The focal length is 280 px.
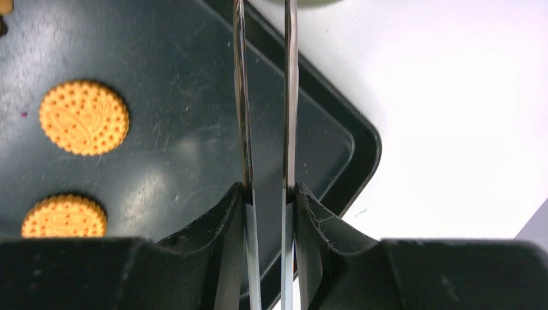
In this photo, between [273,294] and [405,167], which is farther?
[405,167]

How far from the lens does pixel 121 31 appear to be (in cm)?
17.6

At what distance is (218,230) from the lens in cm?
8.3

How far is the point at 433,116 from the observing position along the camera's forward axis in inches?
12.18

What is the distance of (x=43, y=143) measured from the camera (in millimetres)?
180

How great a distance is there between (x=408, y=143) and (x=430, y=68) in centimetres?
8.0

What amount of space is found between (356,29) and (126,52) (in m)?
0.181

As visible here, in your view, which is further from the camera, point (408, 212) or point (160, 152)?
point (408, 212)

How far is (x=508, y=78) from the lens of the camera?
33.7 cm

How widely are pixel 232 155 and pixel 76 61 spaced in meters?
0.123

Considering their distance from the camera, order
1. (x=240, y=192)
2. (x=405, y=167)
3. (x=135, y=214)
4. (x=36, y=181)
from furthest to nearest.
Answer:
1. (x=405, y=167)
2. (x=135, y=214)
3. (x=36, y=181)
4. (x=240, y=192)

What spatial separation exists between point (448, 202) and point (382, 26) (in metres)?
0.264

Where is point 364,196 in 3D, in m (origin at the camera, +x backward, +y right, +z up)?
(-0.312, 0.103, -0.045)

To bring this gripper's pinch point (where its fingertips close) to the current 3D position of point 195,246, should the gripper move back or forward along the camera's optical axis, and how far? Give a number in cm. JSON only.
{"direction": "back", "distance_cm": 8.1}

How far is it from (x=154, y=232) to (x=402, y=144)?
265mm

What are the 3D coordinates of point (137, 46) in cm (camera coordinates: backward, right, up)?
(-18.2, -8.8, 7.2)

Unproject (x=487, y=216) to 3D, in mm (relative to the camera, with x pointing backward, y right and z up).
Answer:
(-433, 336, -94)

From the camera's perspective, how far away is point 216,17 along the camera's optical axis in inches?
7.58

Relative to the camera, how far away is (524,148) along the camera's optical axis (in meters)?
0.405

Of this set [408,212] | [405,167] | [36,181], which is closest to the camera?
[36,181]

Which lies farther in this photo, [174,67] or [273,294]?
[273,294]

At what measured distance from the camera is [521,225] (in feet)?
1.605

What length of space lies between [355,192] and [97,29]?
244 millimetres

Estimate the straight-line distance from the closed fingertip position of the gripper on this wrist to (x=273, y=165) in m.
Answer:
0.104

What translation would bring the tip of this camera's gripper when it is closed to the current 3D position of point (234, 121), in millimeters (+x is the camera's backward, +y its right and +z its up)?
(-75, -29, 45)

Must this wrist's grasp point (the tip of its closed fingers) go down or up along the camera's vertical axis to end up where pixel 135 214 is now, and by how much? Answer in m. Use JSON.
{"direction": "down", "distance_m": 0.030}

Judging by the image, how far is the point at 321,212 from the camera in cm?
10.0
